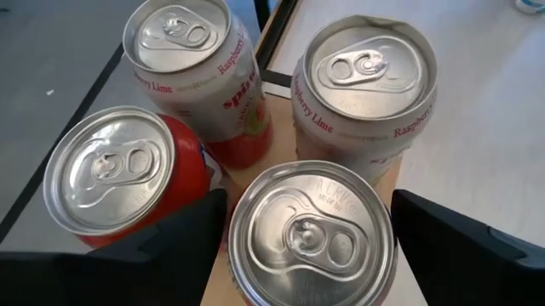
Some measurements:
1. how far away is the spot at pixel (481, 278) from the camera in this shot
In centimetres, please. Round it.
6 centimetres
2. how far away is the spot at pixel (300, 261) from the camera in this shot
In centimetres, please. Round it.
8 centimetres
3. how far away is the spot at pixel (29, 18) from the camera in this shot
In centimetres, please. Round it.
187 centimetres
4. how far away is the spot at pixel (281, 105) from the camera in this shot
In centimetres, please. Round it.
25 centimetres
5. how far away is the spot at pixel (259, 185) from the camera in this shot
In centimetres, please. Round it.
9 centimetres
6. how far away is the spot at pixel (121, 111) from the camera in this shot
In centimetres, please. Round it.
11 centimetres
